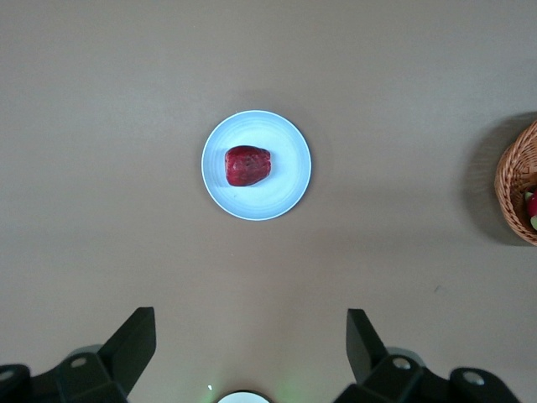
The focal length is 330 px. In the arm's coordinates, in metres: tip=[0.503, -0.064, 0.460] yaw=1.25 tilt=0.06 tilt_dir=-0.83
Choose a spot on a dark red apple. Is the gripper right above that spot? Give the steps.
Dark red apple: pixel (247, 161)
Spot straight below the gripper: (273, 203)
Offset right in the image ≈ -0.040 m
Offset up in the image ≈ 0.080 m
Image right, in the arm's axes = (cos(yaw), sin(yaw)) = (cos(1.25), sin(1.25)) = (0.315, 0.949)
Image up, in the arm's axes = (-sin(yaw), cos(yaw)) = (-0.949, 0.315)
Move = offset right · image right + offset up · image up = -0.040 · (0.315, 0.949) + 0.080 · (-0.949, 0.315) = (-0.089, -0.013) m
Target = tip + move = (0.503, -0.064) + (-0.089, -0.013) = (0.414, -0.077) m
Distance to move = √((-0.089)² + (-0.013)²) = 0.090 m
Lined up (within 0.02 m)? 0.090 ≥ 0.02, so no
